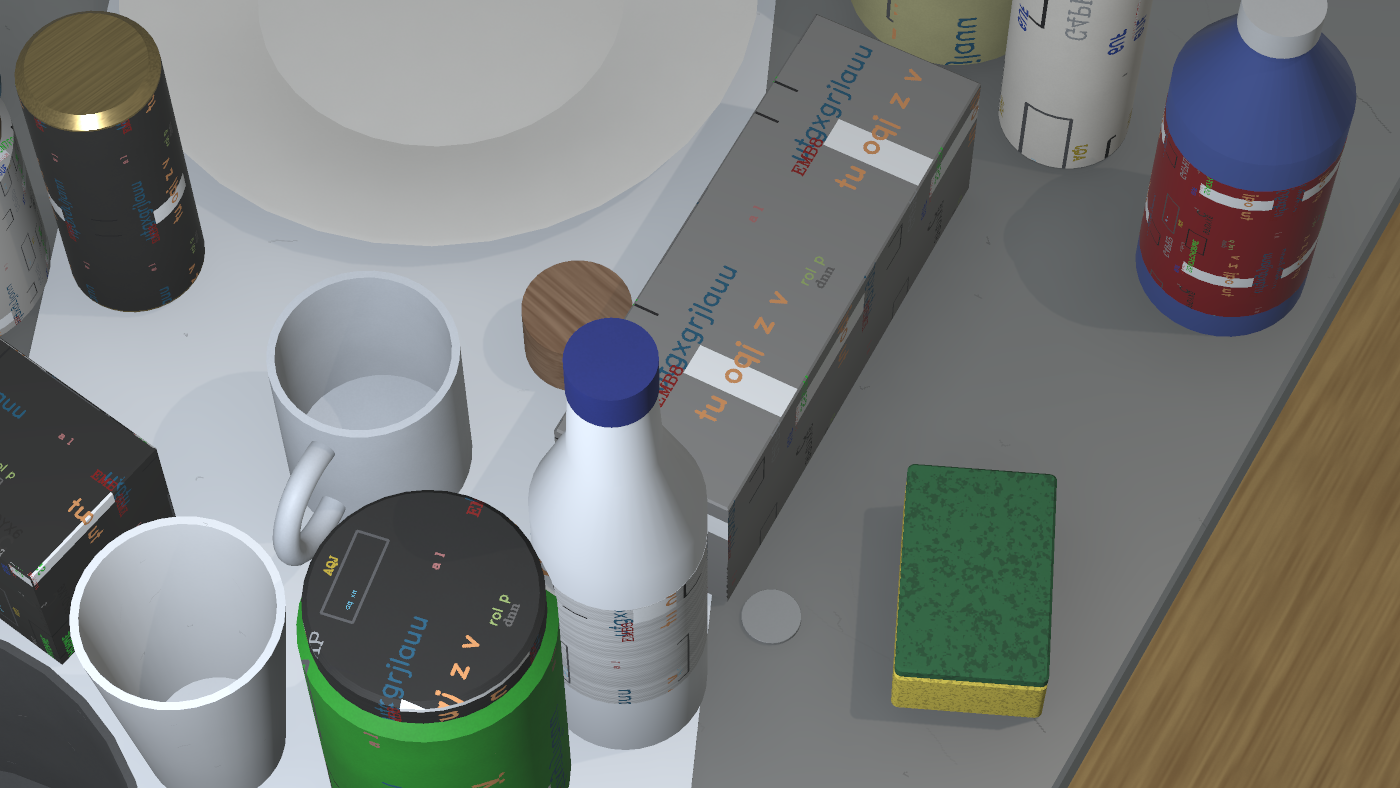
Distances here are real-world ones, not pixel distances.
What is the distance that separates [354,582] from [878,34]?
39.4 centimetres

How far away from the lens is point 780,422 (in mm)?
1241

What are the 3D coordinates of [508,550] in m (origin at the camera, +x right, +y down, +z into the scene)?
(-0.063, 0.052, 1.134)

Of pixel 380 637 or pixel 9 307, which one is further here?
pixel 9 307

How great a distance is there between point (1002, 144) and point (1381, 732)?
30.08 inches

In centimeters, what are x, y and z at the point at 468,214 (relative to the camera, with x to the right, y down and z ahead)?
(-9.1, -7.1, 135.6)

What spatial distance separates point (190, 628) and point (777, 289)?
0.246 metres

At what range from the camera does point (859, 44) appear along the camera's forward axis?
1.323 meters

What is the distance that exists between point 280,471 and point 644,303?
0.161 metres

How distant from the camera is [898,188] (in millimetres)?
1290

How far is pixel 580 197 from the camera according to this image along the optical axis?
1358mm

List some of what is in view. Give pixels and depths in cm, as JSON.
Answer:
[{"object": "mug", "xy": [364, 381], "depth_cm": 133.0}, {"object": "coin", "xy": [771, 617], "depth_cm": 128.3}]

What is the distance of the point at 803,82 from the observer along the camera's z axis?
131.4 centimetres

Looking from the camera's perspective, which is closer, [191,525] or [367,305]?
[191,525]

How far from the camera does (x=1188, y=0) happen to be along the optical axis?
4.678 ft

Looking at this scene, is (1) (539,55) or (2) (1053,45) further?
(1) (539,55)

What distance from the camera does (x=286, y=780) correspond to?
1.252 m

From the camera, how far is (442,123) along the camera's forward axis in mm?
1390
